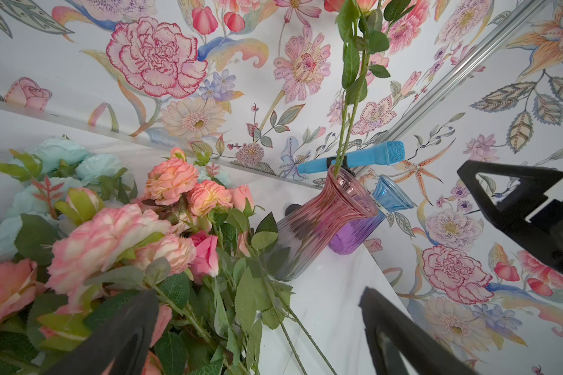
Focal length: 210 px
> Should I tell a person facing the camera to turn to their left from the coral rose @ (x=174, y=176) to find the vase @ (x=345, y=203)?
Yes
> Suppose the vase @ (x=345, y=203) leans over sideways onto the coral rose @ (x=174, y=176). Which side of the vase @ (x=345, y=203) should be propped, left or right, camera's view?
Left
